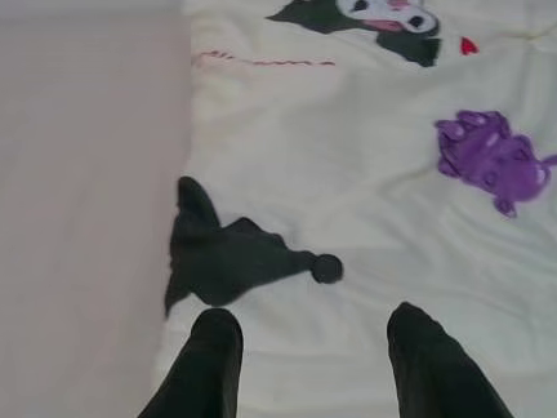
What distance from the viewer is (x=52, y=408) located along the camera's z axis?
29.8 cm

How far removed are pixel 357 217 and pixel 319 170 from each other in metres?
0.05

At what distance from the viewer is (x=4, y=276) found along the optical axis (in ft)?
1.24

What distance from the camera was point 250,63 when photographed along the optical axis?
19.72 inches

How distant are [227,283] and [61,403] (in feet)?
0.40

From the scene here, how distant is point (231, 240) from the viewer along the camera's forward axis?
328 mm

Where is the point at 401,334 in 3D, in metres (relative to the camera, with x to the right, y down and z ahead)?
(0.023, 0.024, 0.097)

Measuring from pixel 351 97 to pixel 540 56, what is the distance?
0.23 meters

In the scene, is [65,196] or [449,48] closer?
[65,196]

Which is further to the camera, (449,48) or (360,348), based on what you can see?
(449,48)

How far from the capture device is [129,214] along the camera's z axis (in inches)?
16.68

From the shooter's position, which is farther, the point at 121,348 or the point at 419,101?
the point at 419,101

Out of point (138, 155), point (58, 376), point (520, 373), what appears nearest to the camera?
point (520, 373)

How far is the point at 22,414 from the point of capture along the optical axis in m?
0.30

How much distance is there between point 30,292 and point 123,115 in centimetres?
23.0

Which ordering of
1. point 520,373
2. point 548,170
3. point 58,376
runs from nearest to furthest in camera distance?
point 520,373, point 58,376, point 548,170

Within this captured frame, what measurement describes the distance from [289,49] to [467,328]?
337 mm

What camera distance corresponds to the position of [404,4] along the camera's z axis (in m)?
0.62

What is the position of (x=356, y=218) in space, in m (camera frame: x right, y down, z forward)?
(0.051, 0.007, 0.342)

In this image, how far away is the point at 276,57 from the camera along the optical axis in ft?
1.67

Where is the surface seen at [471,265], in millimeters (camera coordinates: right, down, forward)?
(118, 35, 321)

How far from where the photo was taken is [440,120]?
423mm

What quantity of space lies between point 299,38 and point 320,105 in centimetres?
15.5
